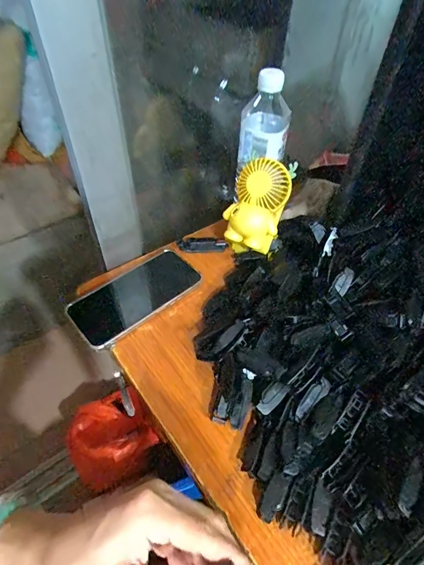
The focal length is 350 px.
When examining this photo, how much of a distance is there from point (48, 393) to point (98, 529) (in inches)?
42.58

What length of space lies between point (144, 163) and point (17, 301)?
34.14 inches

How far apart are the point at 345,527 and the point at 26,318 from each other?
1.167 metres

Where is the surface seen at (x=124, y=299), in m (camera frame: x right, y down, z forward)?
(-0.145, 0.028, 0.576)

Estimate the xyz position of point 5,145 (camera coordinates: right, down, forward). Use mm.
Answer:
(-941, -625, 1585)

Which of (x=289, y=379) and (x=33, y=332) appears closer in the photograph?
(x=289, y=379)

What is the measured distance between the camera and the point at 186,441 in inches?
13.43

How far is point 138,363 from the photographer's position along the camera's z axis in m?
0.391

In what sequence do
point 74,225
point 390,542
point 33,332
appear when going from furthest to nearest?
point 74,225, point 33,332, point 390,542

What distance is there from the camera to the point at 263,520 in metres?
0.293

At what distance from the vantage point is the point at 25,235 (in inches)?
54.07

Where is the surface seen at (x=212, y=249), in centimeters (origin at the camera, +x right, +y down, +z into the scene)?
(0.1, -4.9, 51.8)

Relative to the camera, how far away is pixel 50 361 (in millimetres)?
1148

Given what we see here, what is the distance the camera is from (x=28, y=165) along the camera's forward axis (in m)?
1.510

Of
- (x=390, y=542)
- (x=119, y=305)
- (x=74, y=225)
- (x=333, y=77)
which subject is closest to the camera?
(x=390, y=542)

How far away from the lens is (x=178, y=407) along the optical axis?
1.178ft

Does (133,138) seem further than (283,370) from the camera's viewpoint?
Yes

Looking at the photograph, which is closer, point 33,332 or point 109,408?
point 109,408

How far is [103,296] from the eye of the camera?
56.0 cm

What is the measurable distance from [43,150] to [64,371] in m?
1.176

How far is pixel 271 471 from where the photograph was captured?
1.008 ft

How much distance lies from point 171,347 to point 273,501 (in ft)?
0.607

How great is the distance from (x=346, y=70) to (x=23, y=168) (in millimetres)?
1303
